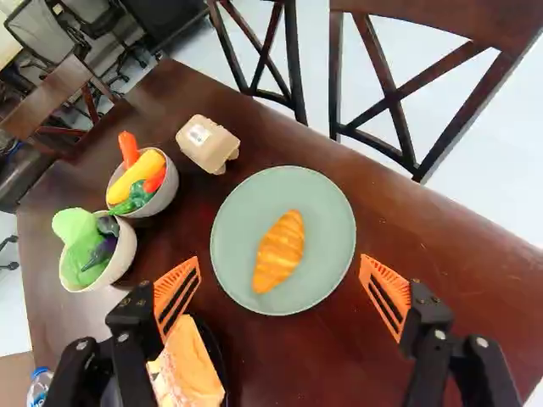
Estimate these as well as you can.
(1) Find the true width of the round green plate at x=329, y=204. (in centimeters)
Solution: 25.7 centimeters
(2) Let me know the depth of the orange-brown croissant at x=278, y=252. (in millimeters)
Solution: 302 millimeters
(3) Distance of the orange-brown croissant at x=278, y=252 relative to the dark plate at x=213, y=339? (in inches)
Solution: 6.8 inches
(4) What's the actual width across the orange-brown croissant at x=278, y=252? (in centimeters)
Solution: 6.8 centimeters
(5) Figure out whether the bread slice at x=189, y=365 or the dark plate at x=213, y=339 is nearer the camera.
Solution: the bread slice
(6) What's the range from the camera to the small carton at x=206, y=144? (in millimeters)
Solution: 406 millimeters
